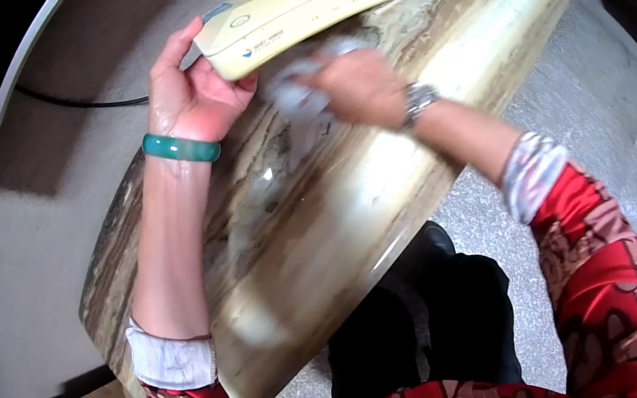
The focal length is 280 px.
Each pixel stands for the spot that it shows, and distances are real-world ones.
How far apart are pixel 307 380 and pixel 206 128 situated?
0.785 metres

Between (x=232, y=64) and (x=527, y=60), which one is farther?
(x=527, y=60)

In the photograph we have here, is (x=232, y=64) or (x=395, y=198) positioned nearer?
(x=232, y=64)

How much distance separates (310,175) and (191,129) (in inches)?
6.42

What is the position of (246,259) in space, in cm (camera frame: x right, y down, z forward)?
(-8.8, 7.1, 32.6)

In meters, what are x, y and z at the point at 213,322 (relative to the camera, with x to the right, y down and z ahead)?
(-0.141, 0.155, 0.320)

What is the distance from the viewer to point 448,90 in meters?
0.296

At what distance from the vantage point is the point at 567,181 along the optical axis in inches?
5.99

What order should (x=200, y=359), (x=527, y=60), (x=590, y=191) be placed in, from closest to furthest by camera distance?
(x=590, y=191) → (x=200, y=359) → (x=527, y=60)

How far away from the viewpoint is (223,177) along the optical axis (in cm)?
33.8

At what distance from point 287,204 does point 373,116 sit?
13.8 cm

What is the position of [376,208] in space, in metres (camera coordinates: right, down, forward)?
(0.063, 0.010, 0.300)

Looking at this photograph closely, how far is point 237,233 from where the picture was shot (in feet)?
1.079

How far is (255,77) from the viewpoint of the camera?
0.219 metres

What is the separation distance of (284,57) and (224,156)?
0.465 feet

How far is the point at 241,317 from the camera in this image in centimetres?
31.4

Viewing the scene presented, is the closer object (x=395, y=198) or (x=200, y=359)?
(x=200, y=359)

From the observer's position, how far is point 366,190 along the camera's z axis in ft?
1.002

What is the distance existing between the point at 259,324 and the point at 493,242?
2.132 feet

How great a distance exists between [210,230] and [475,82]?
1.252ft

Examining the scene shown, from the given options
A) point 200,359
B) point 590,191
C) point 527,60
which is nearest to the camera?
point 590,191

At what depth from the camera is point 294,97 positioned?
311mm

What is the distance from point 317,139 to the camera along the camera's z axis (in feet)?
1.039
